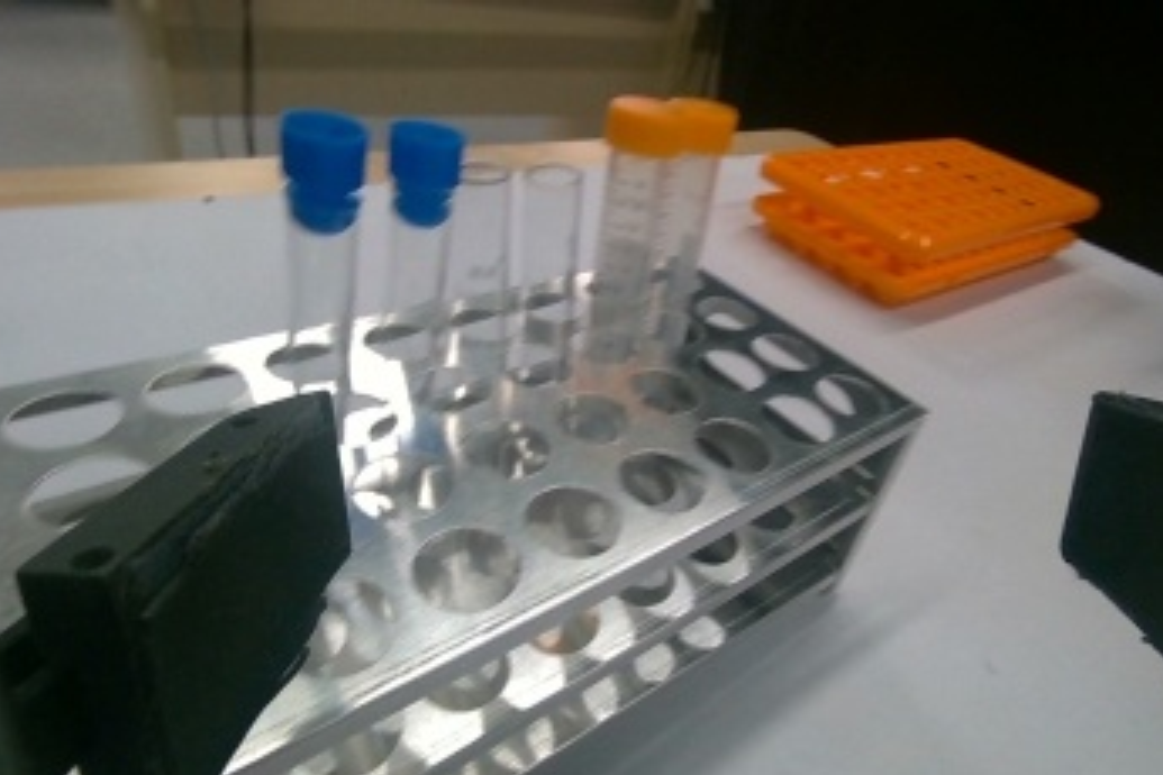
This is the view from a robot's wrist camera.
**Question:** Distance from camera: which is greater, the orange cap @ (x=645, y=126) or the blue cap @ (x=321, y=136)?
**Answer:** the orange cap

